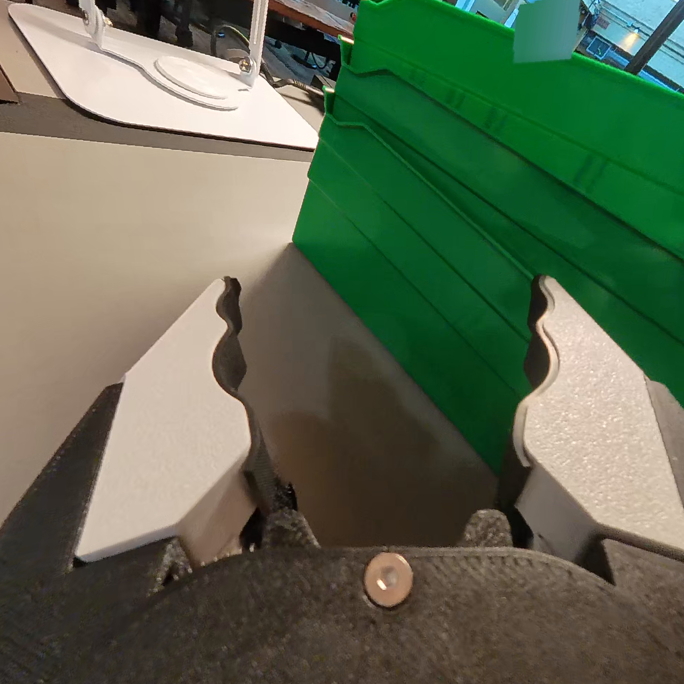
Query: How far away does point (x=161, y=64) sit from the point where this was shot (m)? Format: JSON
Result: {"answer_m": 0.347}
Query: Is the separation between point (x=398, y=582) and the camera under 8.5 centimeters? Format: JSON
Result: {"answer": true}
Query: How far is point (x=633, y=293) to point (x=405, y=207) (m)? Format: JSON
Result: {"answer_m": 0.111}
